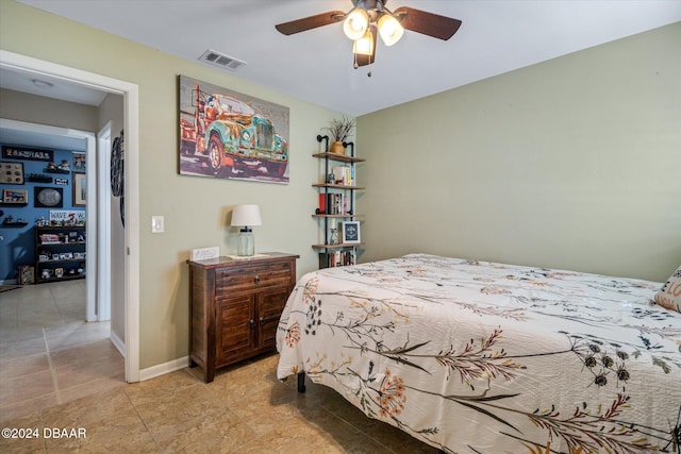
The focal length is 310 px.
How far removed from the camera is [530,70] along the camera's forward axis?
2549 mm

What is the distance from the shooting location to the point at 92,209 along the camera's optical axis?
11.5ft

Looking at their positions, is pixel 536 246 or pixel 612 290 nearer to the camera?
pixel 612 290

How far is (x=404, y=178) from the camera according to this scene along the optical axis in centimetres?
345

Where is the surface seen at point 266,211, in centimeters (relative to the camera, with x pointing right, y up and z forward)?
(-74, 16, 304)

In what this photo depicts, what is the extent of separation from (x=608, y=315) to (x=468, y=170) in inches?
76.3

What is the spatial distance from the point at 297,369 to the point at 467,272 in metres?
1.34

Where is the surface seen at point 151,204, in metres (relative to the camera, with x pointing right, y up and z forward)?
(-1.44, 0.17, 2.33)

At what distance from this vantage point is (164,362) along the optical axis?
7.87 ft

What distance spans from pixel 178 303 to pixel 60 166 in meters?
5.48

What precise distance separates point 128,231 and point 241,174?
0.99m

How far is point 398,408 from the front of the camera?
1402mm

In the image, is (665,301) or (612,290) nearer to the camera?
(665,301)

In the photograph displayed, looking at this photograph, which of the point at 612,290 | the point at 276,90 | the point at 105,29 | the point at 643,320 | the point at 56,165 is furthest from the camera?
the point at 56,165

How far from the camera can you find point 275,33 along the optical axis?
213cm

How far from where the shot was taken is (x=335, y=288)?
1767mm

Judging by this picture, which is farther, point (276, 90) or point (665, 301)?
point (276, 90)

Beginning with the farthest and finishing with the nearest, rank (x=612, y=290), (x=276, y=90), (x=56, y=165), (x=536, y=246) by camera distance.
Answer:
(x=56, y=165), (x=276, y=90), (x=536, y=246), (x=612, y=290)

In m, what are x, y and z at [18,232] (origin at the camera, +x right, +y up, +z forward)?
(-5.69, -0.09, 5.39)

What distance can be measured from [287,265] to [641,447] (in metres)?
2.28

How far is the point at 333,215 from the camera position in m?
3.51

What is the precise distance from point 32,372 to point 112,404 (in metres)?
0.99

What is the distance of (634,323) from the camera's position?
44.7 inches
